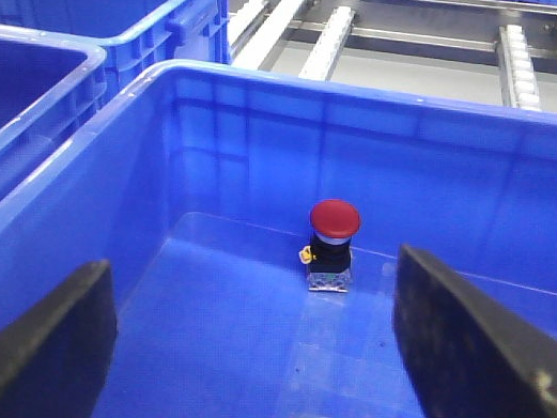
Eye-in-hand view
Is the breadth of the red button smaller than 20mm? Return JSON. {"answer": false}
Give me the depth of the red button. Measure in mm. Return JSON. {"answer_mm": 390}
